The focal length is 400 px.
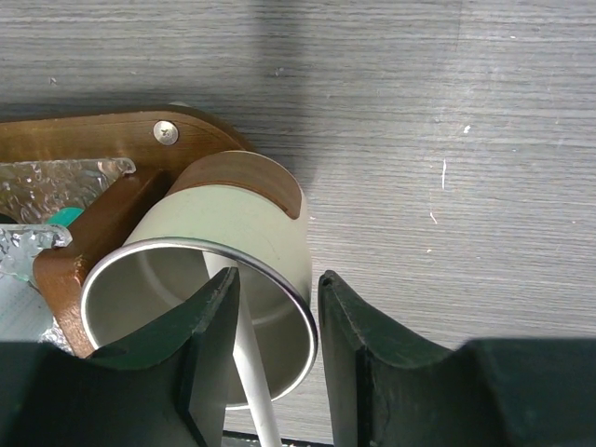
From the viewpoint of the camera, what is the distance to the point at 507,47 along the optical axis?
6.95 inches

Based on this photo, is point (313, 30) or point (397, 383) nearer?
point (397, 383)

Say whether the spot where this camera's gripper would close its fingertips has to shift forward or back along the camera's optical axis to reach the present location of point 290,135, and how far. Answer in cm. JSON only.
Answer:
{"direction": "forward", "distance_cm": 5.8}

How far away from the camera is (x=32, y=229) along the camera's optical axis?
13.5 cm

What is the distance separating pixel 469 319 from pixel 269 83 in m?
0.191

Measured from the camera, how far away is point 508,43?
0.576 ft

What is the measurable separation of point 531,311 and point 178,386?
9.97 inches

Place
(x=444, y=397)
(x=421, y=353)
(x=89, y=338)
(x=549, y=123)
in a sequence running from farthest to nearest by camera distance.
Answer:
(x=549, y=123), (x=89, y=338), (x=421, y=353), (x=444, y=397)

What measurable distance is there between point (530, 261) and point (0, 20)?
0.999 feet

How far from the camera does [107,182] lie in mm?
186

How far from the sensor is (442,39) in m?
0.177

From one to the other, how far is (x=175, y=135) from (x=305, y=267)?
9.0 centimetres

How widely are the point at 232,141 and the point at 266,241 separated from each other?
0.234ft

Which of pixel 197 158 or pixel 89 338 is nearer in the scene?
pixel 89 338

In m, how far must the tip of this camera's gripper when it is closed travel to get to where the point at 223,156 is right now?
0.054

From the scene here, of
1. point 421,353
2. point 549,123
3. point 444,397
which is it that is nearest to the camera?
point 444,397

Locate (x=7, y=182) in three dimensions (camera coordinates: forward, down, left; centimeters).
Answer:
(19.2, -2.0, 14.3)

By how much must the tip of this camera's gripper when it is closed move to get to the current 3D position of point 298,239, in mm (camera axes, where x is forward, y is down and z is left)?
(1, -14, -8)

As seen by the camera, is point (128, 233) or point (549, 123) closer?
point (128, 233)

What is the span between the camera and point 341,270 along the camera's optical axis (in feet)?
0.821

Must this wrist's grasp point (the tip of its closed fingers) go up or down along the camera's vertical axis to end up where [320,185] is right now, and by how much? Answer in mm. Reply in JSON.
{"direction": "up", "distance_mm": 40}

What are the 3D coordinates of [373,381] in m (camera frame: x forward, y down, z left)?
(0.060, 0.024, -0.011)

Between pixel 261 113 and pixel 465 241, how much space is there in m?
0.134

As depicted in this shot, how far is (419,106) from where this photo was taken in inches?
7.59

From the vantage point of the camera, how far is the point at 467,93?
18.8 centimetres

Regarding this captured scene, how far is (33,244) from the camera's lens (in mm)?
137

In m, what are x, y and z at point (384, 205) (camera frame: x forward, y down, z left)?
(0.223, -0.010, -0.047)
